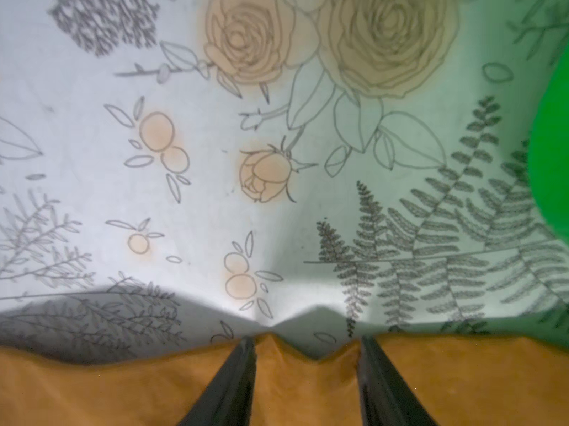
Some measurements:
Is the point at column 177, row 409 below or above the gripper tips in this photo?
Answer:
below
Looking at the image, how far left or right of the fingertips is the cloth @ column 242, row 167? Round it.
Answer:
left by 0.02 metres
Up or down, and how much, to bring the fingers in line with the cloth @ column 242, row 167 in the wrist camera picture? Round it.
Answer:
up by 0.06 metres
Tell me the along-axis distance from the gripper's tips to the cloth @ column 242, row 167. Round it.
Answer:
0.02 metres
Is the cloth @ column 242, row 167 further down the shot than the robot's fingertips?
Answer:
no
